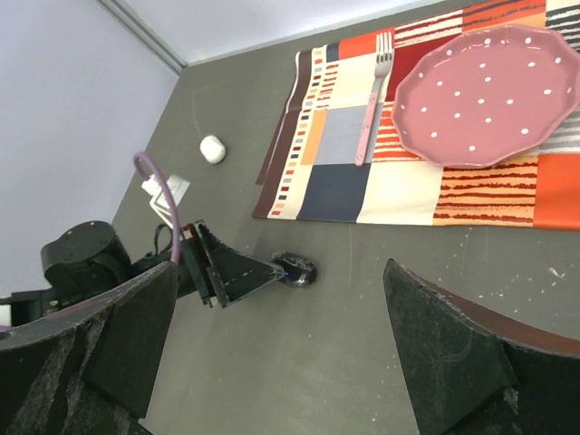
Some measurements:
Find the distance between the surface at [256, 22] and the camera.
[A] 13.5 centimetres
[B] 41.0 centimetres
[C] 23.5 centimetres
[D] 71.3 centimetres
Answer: D
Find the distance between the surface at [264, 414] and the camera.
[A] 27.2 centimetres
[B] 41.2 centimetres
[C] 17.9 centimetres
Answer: B
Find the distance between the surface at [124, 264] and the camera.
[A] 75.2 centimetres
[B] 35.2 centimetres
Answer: B
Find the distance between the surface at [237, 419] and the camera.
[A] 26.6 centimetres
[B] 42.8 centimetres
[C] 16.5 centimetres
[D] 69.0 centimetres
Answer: B
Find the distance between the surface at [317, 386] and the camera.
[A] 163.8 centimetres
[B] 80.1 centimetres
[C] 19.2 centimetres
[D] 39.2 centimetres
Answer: D
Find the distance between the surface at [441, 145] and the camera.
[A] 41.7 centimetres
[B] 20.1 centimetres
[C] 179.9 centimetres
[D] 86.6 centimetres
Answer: A
